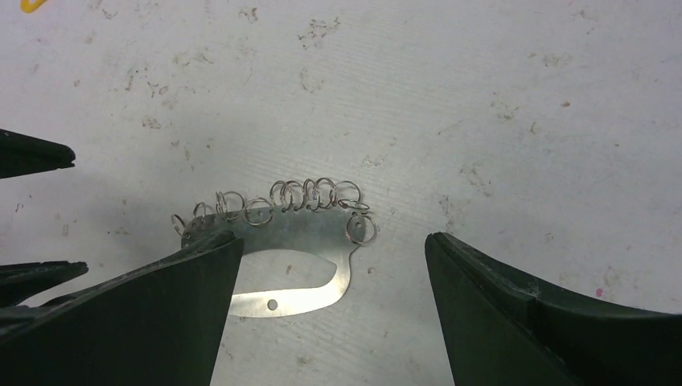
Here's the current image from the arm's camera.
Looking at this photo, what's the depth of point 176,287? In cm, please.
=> About 9.2 centimeters.
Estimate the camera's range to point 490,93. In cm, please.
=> About 26.2 centimeters.
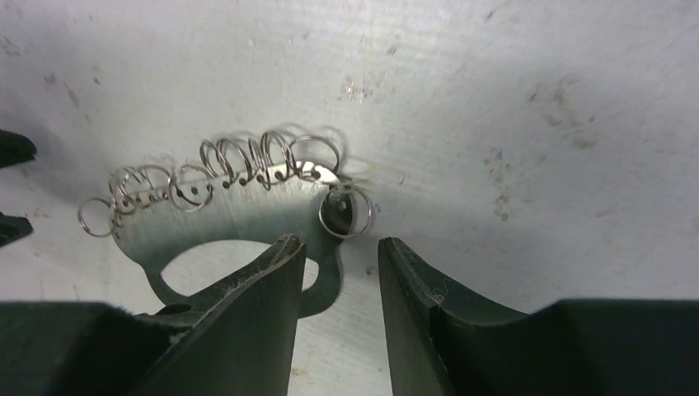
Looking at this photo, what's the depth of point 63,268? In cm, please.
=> About 23.5 centimeters.
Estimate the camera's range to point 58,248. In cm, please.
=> About 23.1 centimeters.
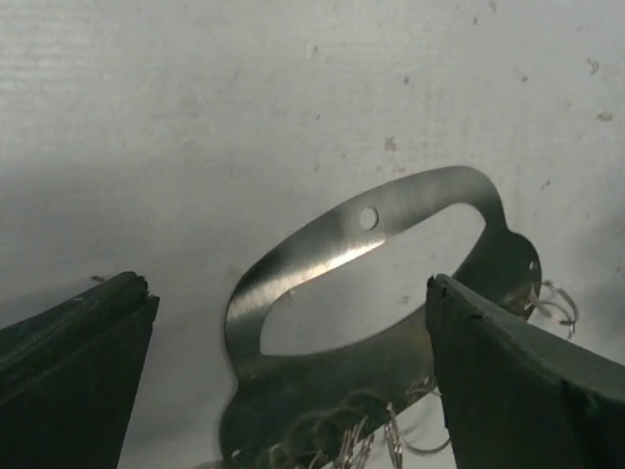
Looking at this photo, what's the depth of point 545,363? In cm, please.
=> About 8.4 centimeters.
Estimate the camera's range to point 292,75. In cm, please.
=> About 16.6 centimeters.
